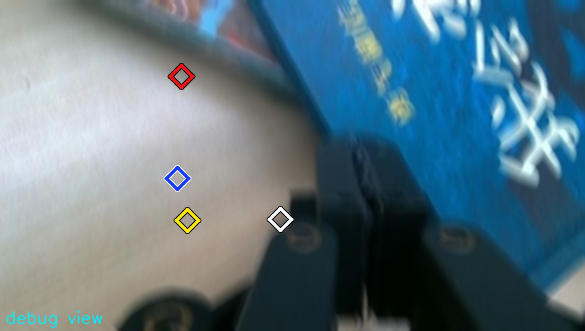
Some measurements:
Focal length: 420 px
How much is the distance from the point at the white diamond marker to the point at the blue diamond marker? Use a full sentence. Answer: A straight line from the point at the white diamond marker to the point at the blue diamond marker would be 1.3in long.
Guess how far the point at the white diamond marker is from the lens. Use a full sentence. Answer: The point at the white diamond marker has a depth from the camera of 5.0in.
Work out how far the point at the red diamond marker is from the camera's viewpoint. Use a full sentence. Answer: The camera depth at the point at the red diamond marker is 4.9in.
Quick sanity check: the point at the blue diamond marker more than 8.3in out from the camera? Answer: No
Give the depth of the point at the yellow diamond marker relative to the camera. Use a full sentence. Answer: The camera sees the point at the yellow diamond marker at a depth of 4.7in.
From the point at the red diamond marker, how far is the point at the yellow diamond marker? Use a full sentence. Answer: The distance of the point at the red diamond marker from the point at the yellow diamond marker is about 1.7in.
